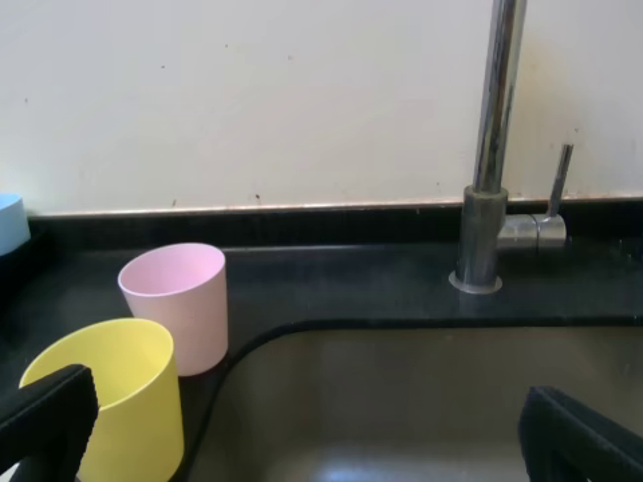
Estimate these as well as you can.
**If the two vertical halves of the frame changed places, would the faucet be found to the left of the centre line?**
Yes.

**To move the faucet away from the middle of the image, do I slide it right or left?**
Right.

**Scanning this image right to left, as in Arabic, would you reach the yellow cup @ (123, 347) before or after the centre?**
After.

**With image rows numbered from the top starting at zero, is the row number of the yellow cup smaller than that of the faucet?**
No.

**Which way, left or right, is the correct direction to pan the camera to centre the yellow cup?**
Left.

